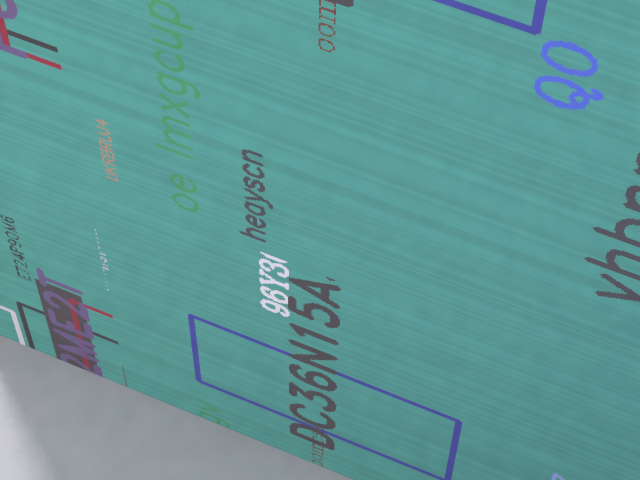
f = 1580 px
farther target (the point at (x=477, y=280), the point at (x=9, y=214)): the point at (x=9, y=214)
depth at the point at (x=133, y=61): 12.8 inches
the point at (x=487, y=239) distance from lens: 12.8 inches
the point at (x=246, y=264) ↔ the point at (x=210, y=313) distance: 1.3 inches
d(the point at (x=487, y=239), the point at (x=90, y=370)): 7.2 inches
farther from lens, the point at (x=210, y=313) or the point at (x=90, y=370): the point at (x=90, y=370)
